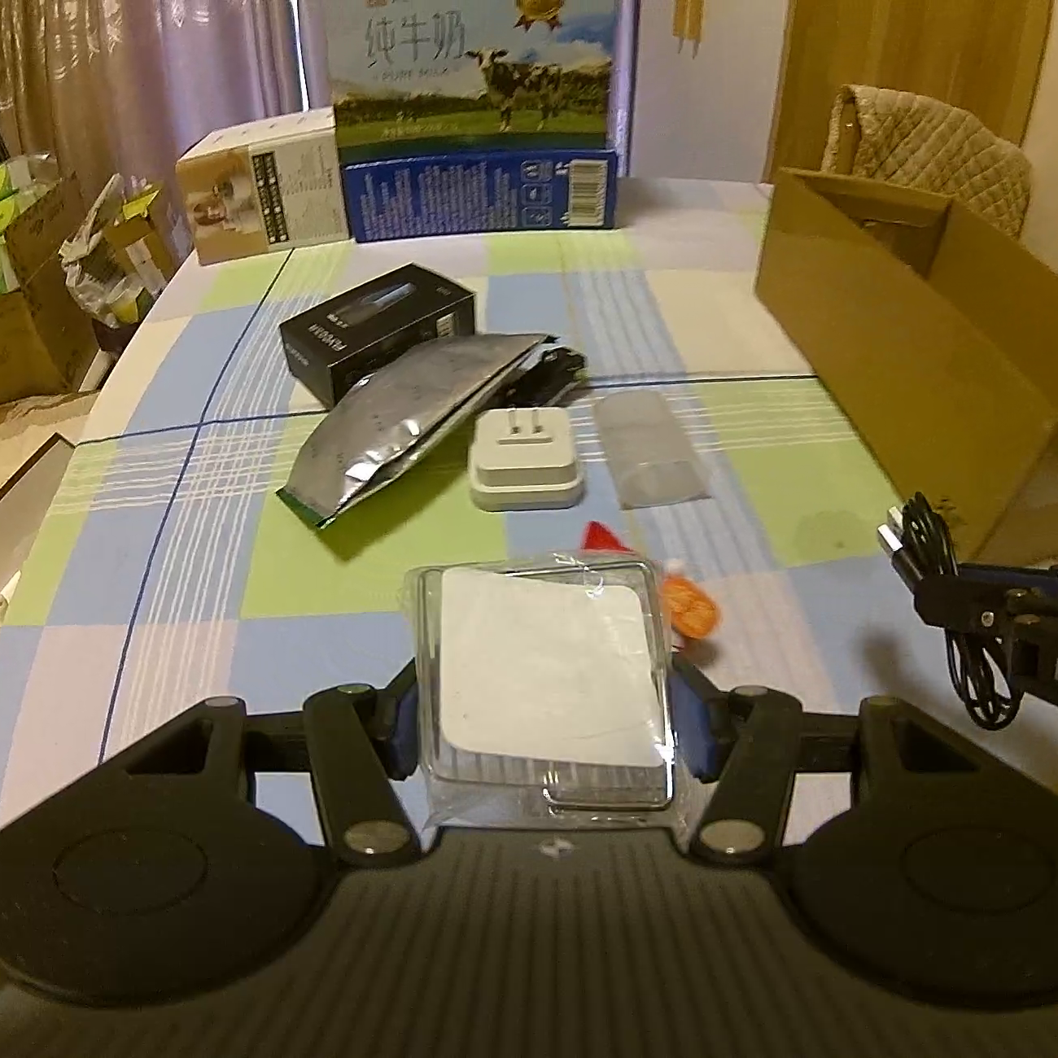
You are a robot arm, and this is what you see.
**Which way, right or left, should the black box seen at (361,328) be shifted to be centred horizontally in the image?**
right

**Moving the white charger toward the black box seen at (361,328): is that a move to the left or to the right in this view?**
left

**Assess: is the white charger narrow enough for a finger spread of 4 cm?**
no

